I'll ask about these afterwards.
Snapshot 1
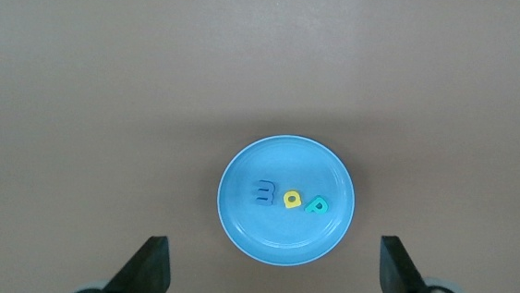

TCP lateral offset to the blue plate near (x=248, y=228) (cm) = left: 6.4
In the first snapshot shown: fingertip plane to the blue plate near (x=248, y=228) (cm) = 35.9
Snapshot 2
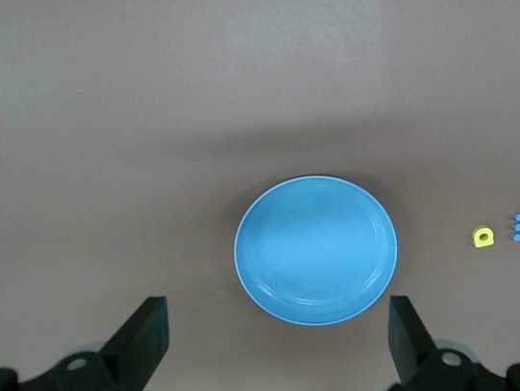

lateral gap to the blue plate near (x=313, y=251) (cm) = right: 2.4
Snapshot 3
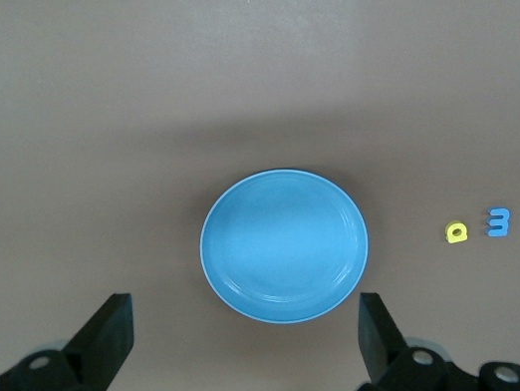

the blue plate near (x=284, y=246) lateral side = right
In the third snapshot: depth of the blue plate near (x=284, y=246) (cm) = 47.4
